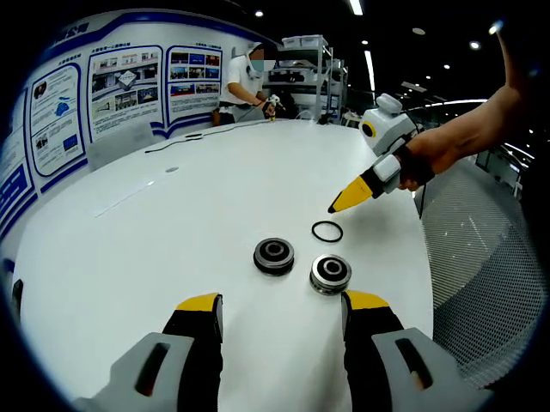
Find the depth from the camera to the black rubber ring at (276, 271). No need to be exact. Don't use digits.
one hundred seventy-nine millimetres
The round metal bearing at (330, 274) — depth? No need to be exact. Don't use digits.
one hundred sixty-two millimetres
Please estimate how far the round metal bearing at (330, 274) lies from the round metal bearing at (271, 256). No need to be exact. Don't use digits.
sixty-one millimetres
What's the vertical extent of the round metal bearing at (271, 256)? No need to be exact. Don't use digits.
twenty-one millimetres
